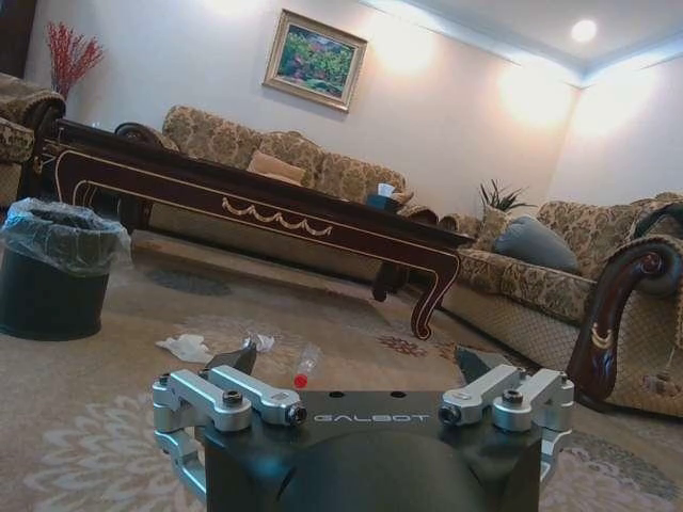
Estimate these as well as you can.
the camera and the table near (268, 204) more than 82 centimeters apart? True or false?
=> True.
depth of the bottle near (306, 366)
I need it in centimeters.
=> 118.4
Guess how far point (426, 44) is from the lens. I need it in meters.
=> 3.817
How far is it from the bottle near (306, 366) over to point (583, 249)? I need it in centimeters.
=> 204.5
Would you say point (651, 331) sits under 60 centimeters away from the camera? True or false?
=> False.
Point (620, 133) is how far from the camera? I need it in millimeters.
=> 3510
